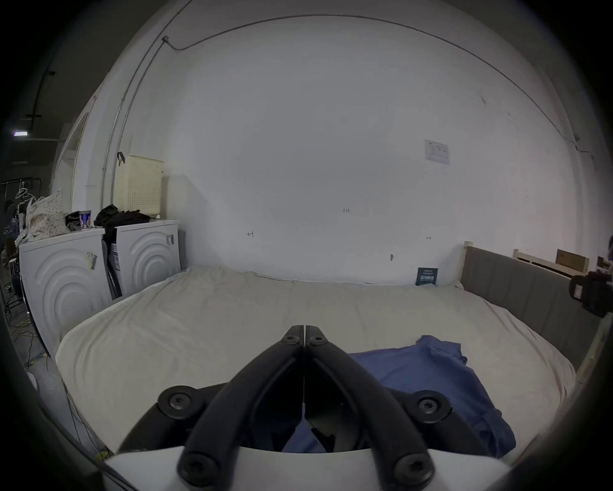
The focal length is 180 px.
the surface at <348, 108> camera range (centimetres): 102.0
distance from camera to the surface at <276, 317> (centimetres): 67.6
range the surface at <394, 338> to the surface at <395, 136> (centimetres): 122.6
